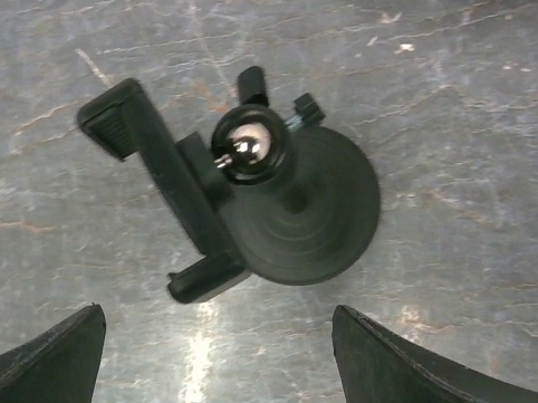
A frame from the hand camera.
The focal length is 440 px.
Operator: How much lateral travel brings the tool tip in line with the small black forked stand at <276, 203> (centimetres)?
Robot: For the small black forked stand at <276, 203>: 3.8 centimetres right.
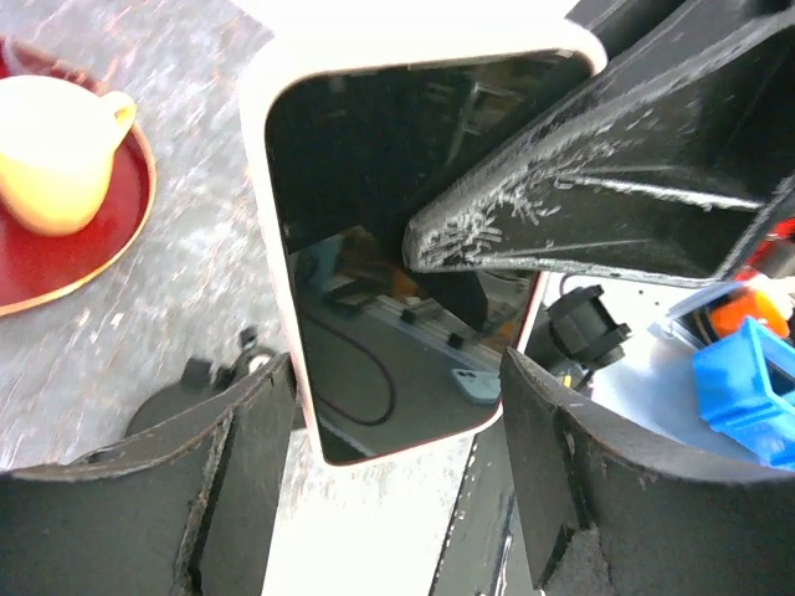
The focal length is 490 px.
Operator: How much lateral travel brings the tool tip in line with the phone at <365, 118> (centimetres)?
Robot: For the phone at <365, 118>: 0.5 centimetres left.
